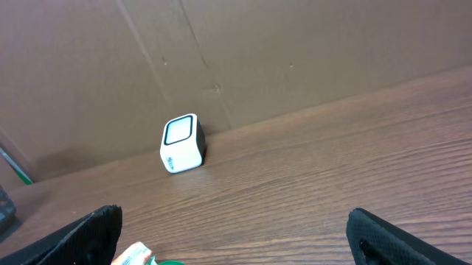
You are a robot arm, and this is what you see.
**Question:** Checking alignment with the boxy white scanner: does the arm go left or right?
A: right
B: left
**Answer:** B

**Question:** If we only count the gripper's forward direction, how far is the boxy white scanner from the fingertips?
A: 39 centimetres
B: 24 centimetres
C: 64 centimetres
D: 15 centimetres
**Answer:** A

